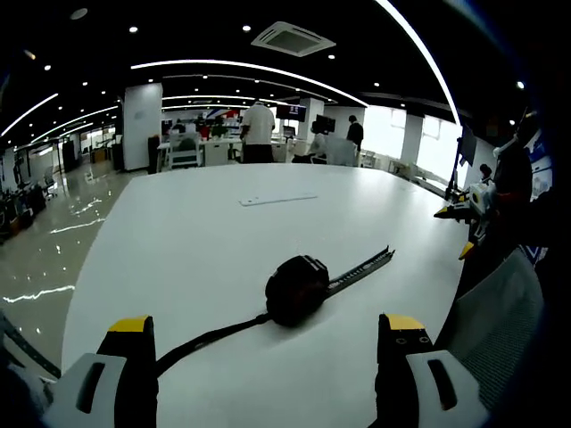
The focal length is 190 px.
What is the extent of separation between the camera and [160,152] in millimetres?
2803

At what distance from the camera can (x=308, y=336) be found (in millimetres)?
218

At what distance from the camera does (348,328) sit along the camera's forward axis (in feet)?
0.752

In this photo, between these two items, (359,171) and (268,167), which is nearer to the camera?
(268,167)

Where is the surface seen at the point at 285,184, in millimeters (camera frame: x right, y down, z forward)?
(45, -185, 803)

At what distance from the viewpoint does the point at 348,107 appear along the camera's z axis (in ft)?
19.258

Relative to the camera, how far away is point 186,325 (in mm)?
211

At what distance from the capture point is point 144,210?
477 millimetres

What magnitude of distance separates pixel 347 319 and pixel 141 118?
18.526 feet

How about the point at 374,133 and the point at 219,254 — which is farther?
the point at 374,133

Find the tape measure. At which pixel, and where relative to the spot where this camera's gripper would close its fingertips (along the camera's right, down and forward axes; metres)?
[299, 287], offset (0.024, 0.012, 0.095)

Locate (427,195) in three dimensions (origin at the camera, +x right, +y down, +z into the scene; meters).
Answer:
(1.191, -0.245, 1.113)

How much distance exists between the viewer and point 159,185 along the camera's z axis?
680mm

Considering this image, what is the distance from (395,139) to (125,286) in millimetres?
6907

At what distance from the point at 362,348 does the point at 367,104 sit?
7.344 meters

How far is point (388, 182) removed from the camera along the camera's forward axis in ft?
4.020

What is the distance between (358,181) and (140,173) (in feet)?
16.182

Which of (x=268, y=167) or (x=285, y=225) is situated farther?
(x=268, y=167)
